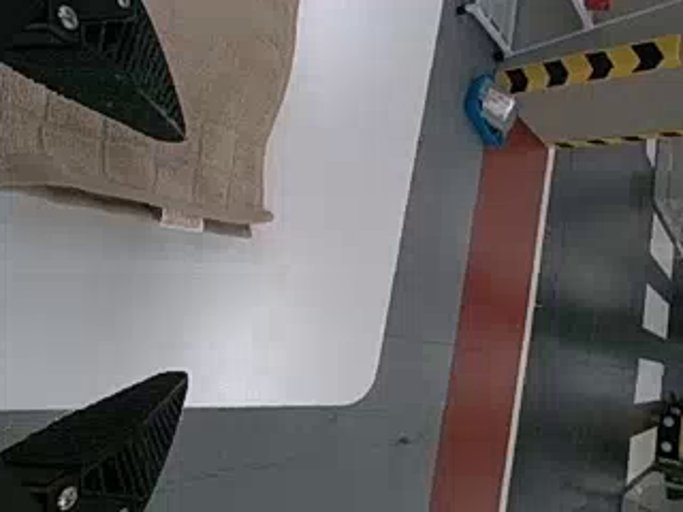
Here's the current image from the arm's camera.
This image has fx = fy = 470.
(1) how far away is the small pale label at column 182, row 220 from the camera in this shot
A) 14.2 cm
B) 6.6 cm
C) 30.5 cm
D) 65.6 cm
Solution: C
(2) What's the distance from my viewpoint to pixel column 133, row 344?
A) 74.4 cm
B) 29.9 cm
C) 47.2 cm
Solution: B
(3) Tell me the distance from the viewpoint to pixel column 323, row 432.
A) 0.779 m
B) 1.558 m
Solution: B
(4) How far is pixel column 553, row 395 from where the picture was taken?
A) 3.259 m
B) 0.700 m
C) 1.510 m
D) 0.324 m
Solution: A
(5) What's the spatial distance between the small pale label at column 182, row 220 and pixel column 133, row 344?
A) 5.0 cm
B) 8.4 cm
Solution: B
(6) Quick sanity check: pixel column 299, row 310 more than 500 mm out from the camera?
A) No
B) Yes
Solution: A
